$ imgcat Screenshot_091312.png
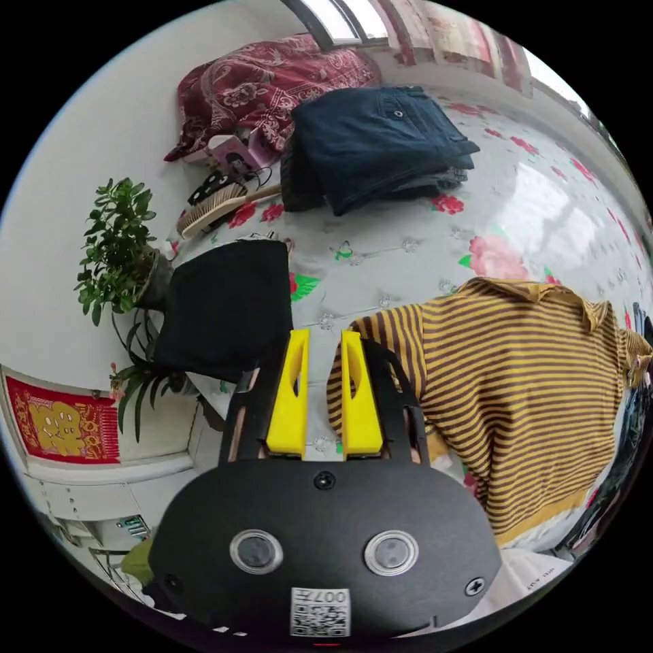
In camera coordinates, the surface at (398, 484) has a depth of 1.7 inches.
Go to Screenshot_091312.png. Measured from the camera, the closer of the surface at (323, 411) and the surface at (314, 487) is the surface at (314, 487).
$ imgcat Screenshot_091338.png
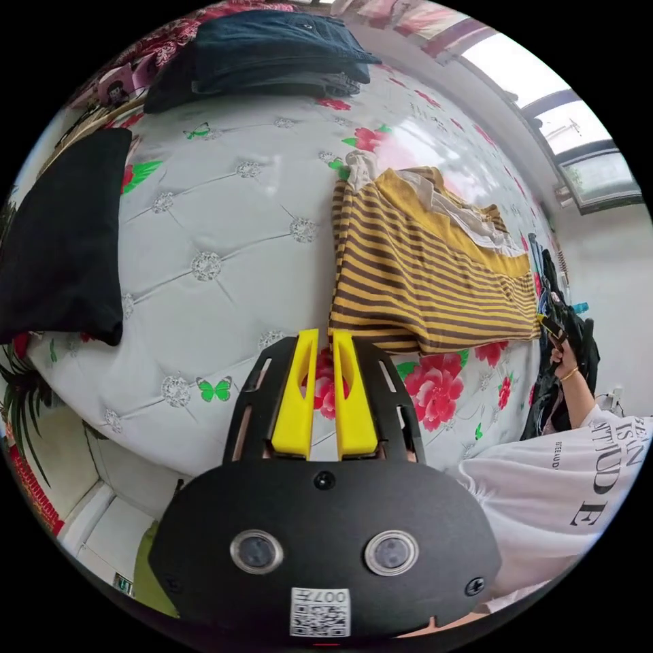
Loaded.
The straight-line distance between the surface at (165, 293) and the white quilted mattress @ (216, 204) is 4.3 inches.
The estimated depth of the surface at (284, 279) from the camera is 7.1 inches.
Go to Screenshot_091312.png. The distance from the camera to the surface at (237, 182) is 19.4 inches.
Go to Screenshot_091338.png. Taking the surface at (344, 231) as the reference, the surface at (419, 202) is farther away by 1.5 inches.
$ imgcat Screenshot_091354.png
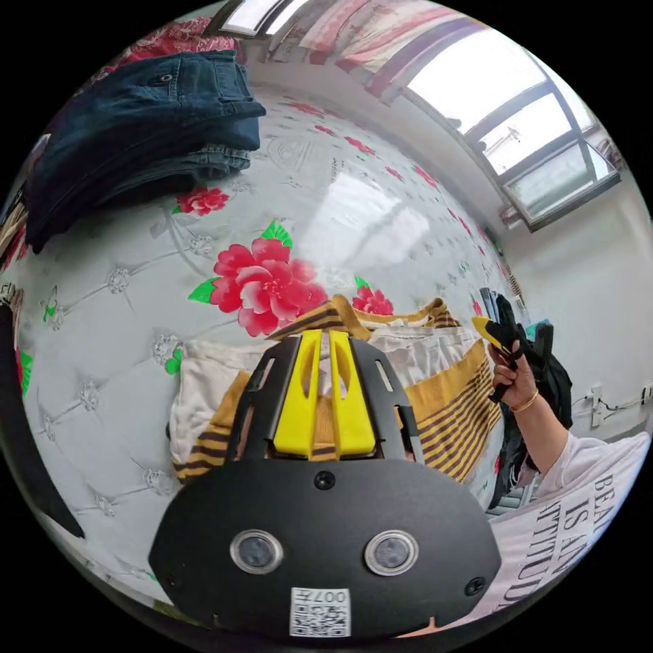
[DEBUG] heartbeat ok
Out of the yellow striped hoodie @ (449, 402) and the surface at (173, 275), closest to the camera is the surface at (173, 275).
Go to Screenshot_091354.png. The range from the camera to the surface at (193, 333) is 6.2 inches.
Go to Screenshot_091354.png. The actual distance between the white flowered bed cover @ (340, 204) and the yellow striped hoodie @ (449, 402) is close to 15.8 inches.
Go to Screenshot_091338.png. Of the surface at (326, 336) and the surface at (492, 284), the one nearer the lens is the surface at (326, 336).
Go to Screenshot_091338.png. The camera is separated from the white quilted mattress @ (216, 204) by 6.2 inches.
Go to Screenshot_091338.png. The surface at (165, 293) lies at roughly 5.7 inches from the camera.
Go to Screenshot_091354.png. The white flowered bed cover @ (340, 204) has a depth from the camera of 12.4 inches.
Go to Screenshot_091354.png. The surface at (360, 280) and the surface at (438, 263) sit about 11.9 inches from each other.
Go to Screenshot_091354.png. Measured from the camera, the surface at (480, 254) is 29.8 inches away.
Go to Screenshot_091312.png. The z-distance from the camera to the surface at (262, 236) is 18.7 inches.
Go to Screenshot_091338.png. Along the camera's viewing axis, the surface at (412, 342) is 7.4 inches out.
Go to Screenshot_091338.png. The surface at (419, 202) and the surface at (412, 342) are 7.6 inches apart.
